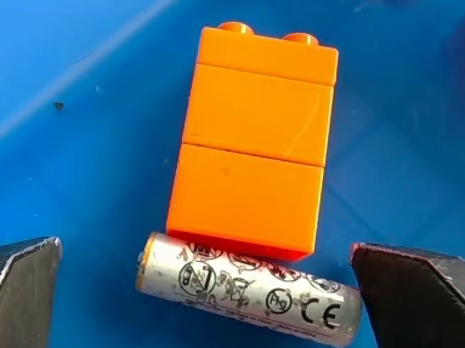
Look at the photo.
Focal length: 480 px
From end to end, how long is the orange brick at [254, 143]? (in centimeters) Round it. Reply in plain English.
Based on the photo, the length of the orange brick at [254, 143] is estimated at 3 centimeters.
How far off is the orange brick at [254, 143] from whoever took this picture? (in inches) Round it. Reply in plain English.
Looking through the camera, the orange brick at [254, 143] is about 4 inches away.
